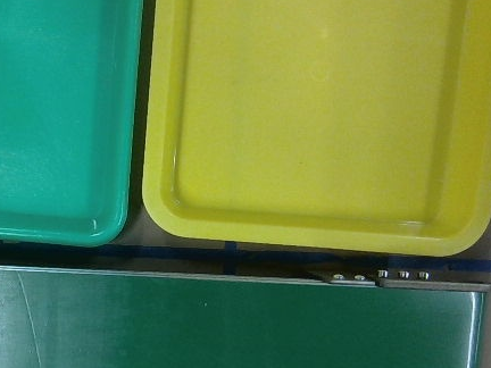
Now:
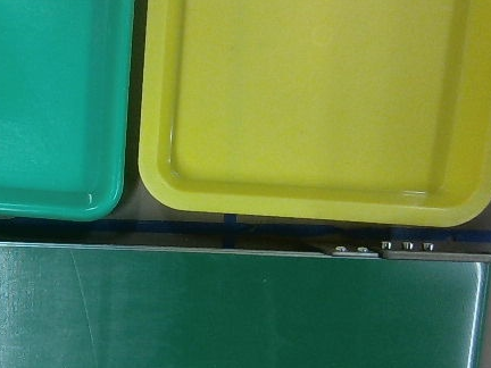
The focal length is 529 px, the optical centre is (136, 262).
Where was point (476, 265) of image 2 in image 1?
[471, 294]
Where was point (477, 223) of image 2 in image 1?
[474, 253]
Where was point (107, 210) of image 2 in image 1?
[111, 236]
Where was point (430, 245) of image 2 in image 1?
[425, 274]
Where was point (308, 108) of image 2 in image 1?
[307, 140]
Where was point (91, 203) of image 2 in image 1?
[95, 229]
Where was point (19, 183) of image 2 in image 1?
[26, 209]
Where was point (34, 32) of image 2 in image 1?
[43, 64]
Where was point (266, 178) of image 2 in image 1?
[266, 207]
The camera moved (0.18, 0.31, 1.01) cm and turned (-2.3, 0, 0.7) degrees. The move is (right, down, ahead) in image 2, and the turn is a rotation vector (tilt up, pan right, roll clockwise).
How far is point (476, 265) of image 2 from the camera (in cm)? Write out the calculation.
Match in image 1: (471, 294)
Lens distortion: small
With the camera's turn undone = (471, 294) rotated by (2.3, 0, -0.7) degrees = (471, 269)
Disparity in x = 471 - 476 = -5 px, too small to triangulate
Estimated depth ≈ 35.4 cm
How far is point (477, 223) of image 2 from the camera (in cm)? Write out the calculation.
Match in image 1: (474, 253)
Lens distortion: small
With the camera's turn undone = (474, 253) rotated by (2.3, 0, -0.7) degrees = (474, 228)
Disparity in y = 228 - 223 = 5 px, too small to triangulate
Estimated depth ≈ 41.5 cm
